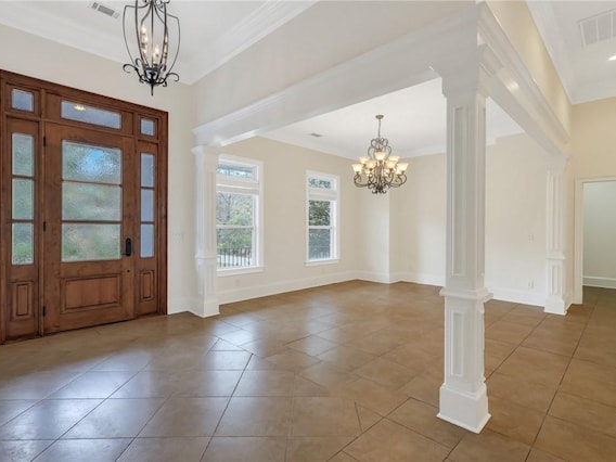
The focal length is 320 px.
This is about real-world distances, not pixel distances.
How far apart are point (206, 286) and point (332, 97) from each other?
3.35m

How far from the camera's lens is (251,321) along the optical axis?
15.1 ft

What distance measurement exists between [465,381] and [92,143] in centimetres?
495

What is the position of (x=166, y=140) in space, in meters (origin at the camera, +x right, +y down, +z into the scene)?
(-2.13, -1.37, 4.90)

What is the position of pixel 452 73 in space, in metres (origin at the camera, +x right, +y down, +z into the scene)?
(1.02, -1.11, 2.19)

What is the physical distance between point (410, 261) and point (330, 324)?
13.5 feet

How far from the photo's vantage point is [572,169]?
5.31 meters

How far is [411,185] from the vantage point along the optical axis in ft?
25.2

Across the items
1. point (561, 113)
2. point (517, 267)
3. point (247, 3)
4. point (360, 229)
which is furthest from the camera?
point (360, 229)

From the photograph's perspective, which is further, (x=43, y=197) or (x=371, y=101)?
(x=371, y=101)

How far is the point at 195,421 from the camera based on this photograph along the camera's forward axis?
223 cm

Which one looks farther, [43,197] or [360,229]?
[360,229]

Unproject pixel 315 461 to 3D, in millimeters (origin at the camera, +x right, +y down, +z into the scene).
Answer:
(44, 1316, 1814)

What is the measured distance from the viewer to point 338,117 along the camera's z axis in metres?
5.46

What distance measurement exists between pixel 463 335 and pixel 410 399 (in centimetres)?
73

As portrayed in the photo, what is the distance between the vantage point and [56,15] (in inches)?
149

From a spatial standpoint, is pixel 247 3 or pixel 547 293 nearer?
pixel 247 3

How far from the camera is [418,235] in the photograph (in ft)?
25.1

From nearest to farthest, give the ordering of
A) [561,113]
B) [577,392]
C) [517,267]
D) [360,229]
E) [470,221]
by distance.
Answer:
[470,221] → [577,392] → [561,113] → [517,267] → [360,229]

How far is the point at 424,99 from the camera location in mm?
4650

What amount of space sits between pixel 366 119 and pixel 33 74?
456cm

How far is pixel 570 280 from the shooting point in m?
5.38

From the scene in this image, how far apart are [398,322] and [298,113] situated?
3.12 metres
